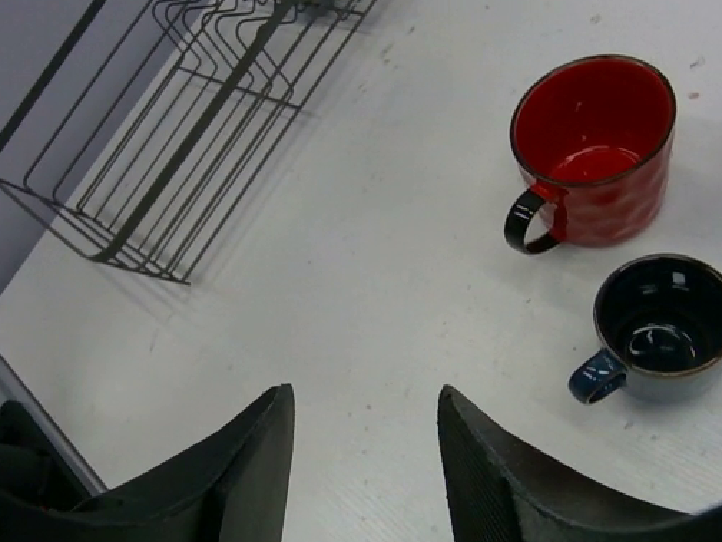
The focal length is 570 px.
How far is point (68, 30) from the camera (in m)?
0.613
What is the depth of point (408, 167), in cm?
46.3
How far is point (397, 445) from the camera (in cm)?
38.4
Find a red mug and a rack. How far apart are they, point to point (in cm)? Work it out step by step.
Red mug: pixel (590, 131), depth ≈ 37.5 cm
Rack: pixel (171, 99), depth ≈ 64.1 cm
Gap across the image ≈ 39.5 cm
Depth gap = 64.1 − 37.5 = 26.6 cm
Distance = √(gap across the image² + depth gap²) = √(39.5² + 26.6²) = 47.6 cm
